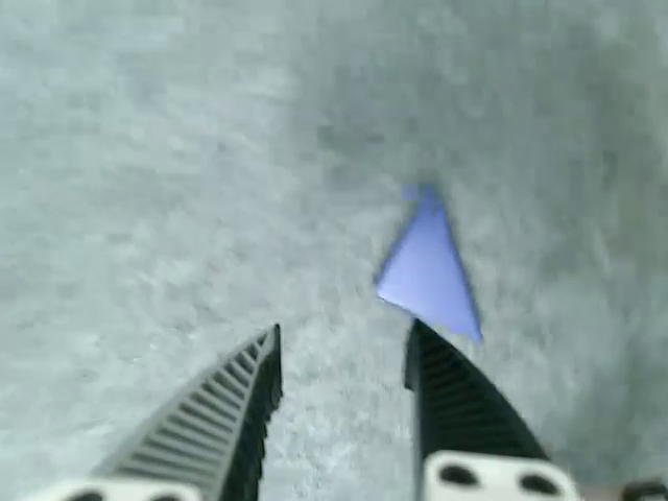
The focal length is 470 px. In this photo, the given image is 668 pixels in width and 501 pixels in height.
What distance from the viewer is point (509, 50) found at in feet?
0.54

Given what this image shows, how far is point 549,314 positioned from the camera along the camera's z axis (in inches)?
7.90

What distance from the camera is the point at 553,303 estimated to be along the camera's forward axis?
19.8 cm

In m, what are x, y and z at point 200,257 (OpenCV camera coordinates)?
(-0.049, 0.005, 0.189)

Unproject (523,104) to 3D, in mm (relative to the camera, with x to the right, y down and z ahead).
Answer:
(71, -50, 170)

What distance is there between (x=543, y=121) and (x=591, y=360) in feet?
0.36

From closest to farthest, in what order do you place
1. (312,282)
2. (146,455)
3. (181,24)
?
(146,455) → (181,24) → (312,282)

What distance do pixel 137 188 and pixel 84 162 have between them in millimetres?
21

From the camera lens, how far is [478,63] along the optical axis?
16.7cm

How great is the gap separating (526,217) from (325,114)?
0.09m

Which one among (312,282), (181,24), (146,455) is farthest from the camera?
(312,282)

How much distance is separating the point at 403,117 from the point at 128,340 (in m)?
0.14

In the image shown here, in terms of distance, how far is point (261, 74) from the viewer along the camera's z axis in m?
0.17

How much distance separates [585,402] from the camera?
218 millimetres

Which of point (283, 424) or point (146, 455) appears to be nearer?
point (146, 455)

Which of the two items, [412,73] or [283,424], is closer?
[412,73]

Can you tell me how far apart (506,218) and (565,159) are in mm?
29

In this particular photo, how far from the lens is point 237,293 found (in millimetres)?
194

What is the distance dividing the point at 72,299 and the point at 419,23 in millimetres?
172

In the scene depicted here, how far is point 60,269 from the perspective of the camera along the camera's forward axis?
0.19m

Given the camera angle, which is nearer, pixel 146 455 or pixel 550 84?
pixel 146 455

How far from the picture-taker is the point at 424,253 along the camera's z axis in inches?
7.43

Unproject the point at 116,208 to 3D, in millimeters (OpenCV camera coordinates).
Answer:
(-80, -14, 183)
